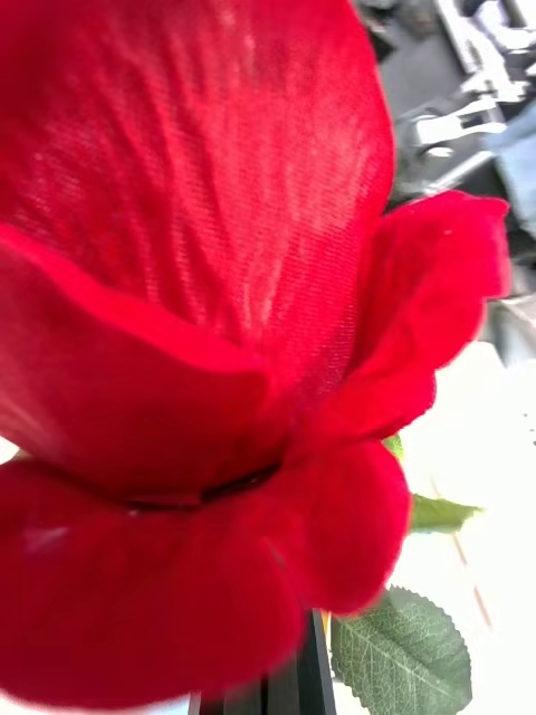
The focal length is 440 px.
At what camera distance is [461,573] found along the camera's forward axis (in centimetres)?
58.7

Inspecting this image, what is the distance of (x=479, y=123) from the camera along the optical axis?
68.99 inches

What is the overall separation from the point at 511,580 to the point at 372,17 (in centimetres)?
381.7

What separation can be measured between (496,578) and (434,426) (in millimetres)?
230

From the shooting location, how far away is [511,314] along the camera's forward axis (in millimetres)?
1758

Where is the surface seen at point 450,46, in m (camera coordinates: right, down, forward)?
(2.011, -3.395, 4.712)

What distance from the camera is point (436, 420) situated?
0.67 m

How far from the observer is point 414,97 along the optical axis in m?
3.52

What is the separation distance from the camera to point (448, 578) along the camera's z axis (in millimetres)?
563

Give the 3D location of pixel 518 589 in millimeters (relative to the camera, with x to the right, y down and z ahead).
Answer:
(375, 344, 643)

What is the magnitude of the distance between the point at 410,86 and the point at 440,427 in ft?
12.57

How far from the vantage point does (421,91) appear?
3.66 meters

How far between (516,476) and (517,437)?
0.07m

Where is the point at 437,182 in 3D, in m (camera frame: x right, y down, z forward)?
(0.756, -0.773, 1.919)

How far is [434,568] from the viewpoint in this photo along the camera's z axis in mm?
555

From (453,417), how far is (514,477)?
0.17 m

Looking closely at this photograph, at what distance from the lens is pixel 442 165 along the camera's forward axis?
181.8 centimetres
